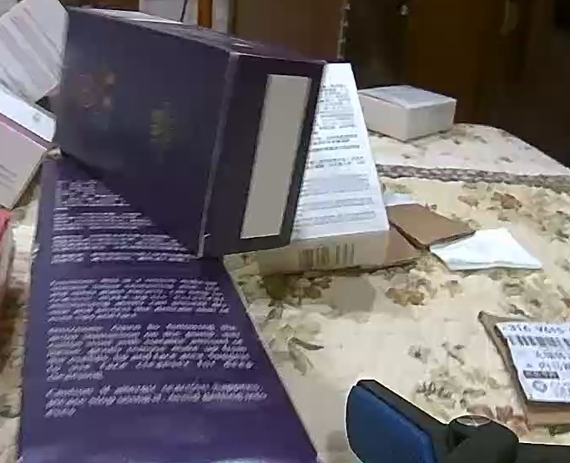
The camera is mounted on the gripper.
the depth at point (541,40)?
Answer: 0.879 metres
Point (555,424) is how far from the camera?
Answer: 0.215 metres
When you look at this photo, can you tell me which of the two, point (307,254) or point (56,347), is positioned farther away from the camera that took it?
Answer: Point (307,254)
